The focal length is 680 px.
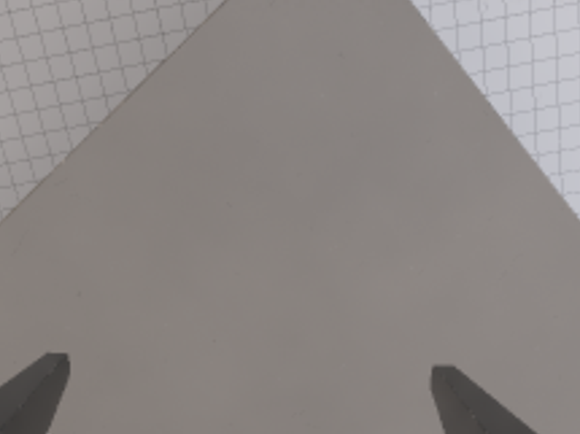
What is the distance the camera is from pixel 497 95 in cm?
28.1

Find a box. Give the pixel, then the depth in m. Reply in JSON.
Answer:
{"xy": [314, 292], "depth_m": 0.237}

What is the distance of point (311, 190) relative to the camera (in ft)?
0.746

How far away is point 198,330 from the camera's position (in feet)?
0.783

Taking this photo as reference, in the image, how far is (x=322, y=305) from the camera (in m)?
0.239
